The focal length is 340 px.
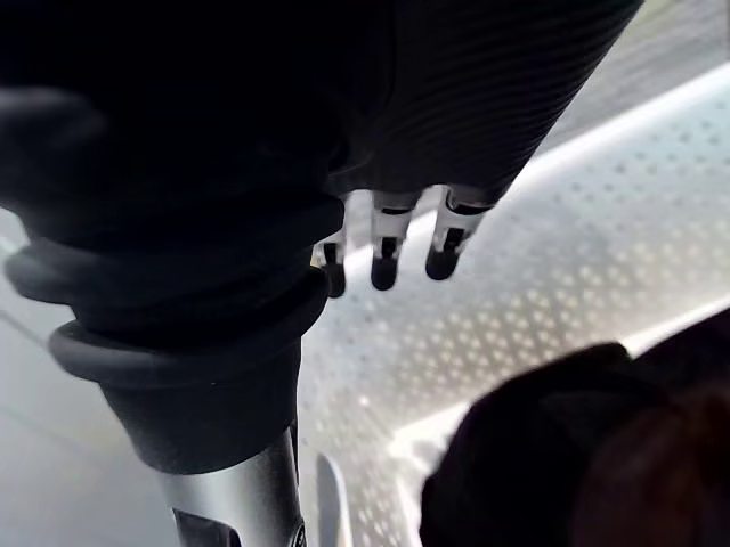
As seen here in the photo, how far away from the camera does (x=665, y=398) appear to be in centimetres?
7.9

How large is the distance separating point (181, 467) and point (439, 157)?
8.9 cm

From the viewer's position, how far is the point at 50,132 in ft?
0.13

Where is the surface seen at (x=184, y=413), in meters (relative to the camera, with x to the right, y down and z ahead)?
(-0.031, 0.023, 0.062)

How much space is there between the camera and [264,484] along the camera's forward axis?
0.08 m

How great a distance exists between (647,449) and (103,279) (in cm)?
12.2

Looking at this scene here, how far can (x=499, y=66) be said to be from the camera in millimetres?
56

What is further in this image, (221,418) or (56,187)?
(221,418)

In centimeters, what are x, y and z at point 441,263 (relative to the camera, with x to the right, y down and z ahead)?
(4.2, -1.1, 16.7)

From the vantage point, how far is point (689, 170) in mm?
192

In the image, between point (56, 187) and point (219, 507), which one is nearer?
point (56, 187)

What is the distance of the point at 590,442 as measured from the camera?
0.08m

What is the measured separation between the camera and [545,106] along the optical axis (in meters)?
0.07

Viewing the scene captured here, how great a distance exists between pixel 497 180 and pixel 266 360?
77 mm

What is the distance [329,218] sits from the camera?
64 millimetres

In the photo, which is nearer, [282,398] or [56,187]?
[56,187]

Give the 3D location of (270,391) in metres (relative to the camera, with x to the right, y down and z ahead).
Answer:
(-0.018, 0.022, 0.071)

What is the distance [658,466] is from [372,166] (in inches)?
4.49

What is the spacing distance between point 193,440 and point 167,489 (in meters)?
0.02

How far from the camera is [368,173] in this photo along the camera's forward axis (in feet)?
0.29

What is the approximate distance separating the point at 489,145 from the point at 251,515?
103 mm
